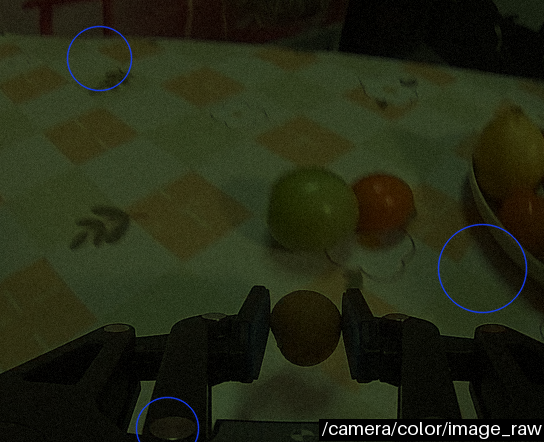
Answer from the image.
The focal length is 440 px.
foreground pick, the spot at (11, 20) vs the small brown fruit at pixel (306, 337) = small brown fruit at pixel (306, 337)
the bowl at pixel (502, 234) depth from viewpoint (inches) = 9.3
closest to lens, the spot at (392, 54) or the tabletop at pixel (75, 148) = tabletop at pixel (75, 148)
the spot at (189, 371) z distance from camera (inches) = 3.2
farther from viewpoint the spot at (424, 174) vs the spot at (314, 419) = spot at (424, 174)
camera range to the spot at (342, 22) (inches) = 49.9
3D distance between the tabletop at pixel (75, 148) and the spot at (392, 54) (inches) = 48.9
